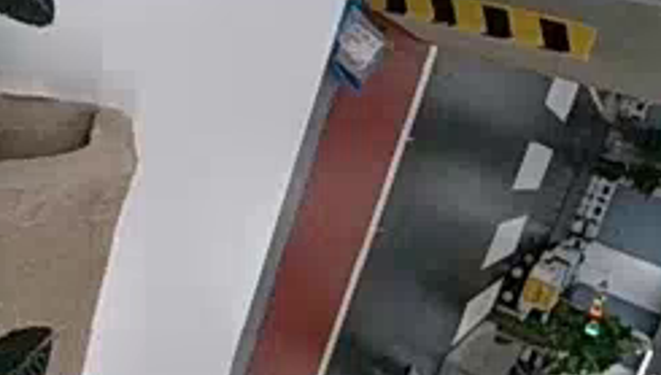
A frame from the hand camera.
How far away does the spot at (x=470, y=101) sit from the point where this was shot? Reply in plain English.
=> Close to 3.95 m.
Camera-to-spot at (x=152, y=368) range? Reply in plain English.
=> The depth is 0.46 m.
Give me the range from the camera to the spot at (x=136, y=20). Reply in plain English.
=> The camera is 0.33 m from the spot at (x=136, y=20).
I want to know how far the spot at (x=176, y=144) is from the camera. Reply in plain English.
=> Looks like 0.39 m.
From the camera's point of view, which is nearer: the spot at (x=576, y=17) or the spot at (x=470, y=343)? Reply in plain English.
=> I'd say the spot at (x=576, y=17).
distance from camera to the spot at (x=319, y=206)? Reply in plain English.
=> Around 2.54 m.
